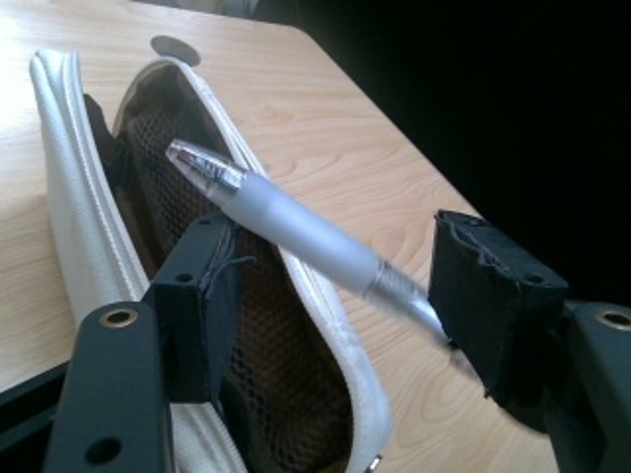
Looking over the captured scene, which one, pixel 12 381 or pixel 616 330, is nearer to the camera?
pixel 616 330

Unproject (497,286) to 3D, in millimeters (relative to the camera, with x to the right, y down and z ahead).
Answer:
(34, 9, 82)

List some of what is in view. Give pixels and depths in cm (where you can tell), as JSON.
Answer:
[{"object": "mesh-lined pocket", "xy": [271, 326]}, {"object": "pen", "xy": [300, 229], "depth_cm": 10.6}]

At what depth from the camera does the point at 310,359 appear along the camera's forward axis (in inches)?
6.45

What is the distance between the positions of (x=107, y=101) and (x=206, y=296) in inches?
11.98

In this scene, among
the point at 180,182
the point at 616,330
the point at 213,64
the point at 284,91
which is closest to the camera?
the point at 616,330

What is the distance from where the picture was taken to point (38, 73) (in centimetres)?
16.1

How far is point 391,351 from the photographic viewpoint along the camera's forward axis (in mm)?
303

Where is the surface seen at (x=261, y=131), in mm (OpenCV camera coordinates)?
(-51, -99, 398)

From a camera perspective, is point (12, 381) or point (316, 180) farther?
point (316, 180)

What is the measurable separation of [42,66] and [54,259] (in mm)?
102

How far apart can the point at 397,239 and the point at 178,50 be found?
0.282m

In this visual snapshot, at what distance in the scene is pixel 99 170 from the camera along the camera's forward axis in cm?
13.4

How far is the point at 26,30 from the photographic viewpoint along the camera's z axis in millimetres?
322

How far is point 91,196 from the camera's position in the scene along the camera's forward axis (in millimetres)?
134

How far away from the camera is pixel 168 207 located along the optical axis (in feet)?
0.630

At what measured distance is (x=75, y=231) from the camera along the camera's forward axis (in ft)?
0.411
